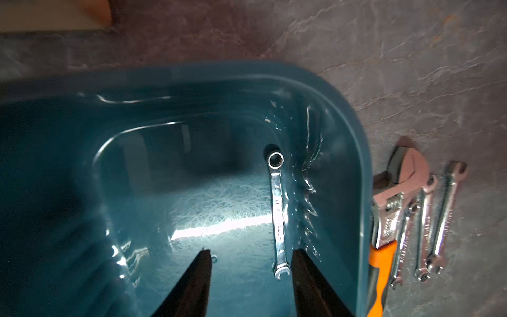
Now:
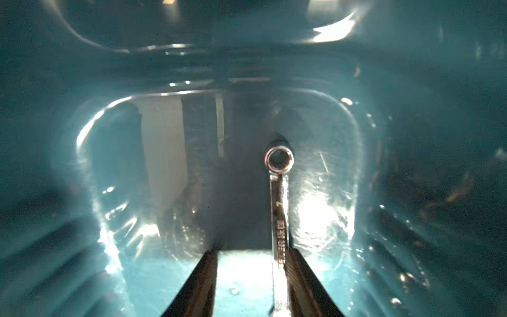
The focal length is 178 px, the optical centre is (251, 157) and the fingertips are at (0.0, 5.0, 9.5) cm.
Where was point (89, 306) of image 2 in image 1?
[110, 304]
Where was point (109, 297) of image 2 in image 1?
[123, 299]
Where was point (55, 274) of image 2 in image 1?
[88, 282]
